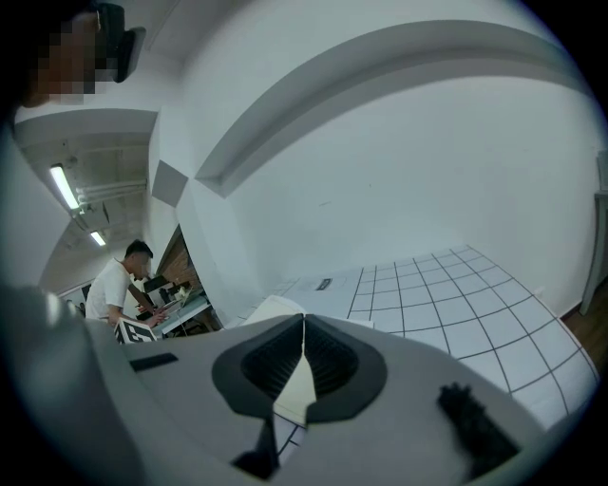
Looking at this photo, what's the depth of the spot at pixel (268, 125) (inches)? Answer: Roughly 20.6 in
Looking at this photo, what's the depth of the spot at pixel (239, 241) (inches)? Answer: Roughly 31.5 in
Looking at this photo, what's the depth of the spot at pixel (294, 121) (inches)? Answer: Roughly 19.1 in
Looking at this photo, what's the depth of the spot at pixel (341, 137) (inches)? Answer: Roughly 17.0 in
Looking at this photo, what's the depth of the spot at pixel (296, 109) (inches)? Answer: Roughly 18.2 in
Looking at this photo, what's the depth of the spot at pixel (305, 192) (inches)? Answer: Roughly 21.7 in
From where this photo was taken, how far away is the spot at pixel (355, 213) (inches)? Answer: Roughly 19.2 in
